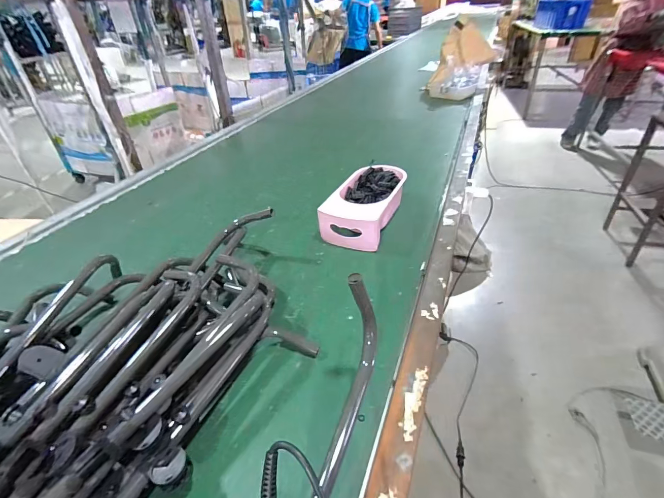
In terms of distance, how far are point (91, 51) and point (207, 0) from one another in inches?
26.52

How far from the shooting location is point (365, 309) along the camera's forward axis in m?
0.453

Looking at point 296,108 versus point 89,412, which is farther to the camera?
point 296,108

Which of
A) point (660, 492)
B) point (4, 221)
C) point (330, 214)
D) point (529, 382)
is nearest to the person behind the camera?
point (330, 214)

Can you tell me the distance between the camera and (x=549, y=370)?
54.64 inches

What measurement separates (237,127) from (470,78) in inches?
51.80

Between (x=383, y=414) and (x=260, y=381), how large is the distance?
19.9cm

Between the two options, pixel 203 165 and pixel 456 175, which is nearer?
pixel 456 175

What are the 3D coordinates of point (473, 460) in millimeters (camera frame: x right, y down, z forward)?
(499, 744, 1201)

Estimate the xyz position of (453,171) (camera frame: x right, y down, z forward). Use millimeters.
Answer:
(400, -257, 1121)

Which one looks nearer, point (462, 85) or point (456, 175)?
point (456, 175)

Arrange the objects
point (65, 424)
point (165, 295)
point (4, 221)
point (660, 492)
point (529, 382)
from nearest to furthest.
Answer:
point (65, 424) < point (165, 295) < point (660, 492) < point (529, 382) < point (4, 221)

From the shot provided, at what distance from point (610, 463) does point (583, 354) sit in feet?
1.495

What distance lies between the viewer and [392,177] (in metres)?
0.926

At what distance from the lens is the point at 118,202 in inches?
42.74

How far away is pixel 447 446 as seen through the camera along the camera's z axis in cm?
121.6

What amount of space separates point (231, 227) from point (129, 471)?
45.2 cm

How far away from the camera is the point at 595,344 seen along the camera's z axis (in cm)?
151.5

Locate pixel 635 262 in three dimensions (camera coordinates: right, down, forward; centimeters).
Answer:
(183.3, 8.1, 203.5)

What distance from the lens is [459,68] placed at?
186.2 cm

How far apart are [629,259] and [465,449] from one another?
1.659 m

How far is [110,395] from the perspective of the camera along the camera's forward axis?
1.491 ft

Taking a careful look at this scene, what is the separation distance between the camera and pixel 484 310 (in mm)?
1766
